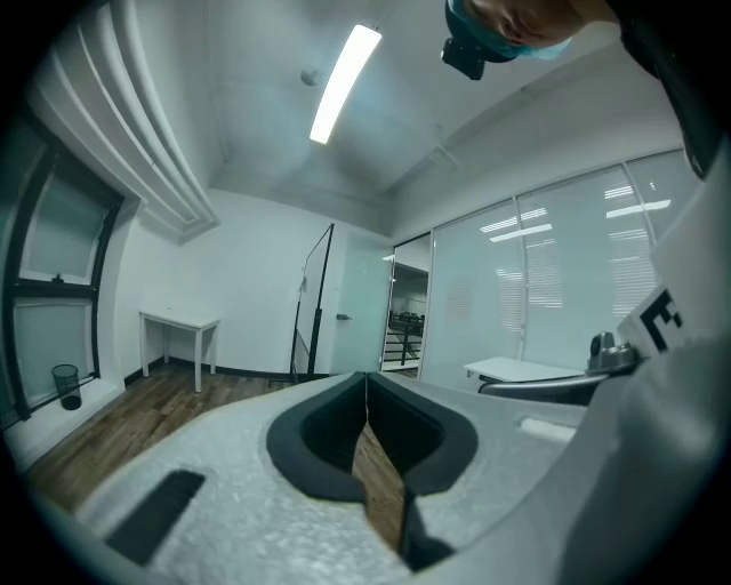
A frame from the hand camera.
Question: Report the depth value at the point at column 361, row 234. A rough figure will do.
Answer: 2.9 m

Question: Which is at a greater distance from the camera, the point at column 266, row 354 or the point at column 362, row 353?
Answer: the point at column 362, row 353

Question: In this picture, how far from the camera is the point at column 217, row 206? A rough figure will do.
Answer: 1.9 m

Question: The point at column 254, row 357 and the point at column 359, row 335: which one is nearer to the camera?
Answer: the point at column 254, row 357

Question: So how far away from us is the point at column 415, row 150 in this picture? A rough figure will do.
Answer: 2.1 m

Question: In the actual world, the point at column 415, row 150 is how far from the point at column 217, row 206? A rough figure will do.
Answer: 3.0 m

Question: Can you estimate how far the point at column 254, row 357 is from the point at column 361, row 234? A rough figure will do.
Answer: 2.5 m

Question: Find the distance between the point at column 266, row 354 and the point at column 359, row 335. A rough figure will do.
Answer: 1.4 m

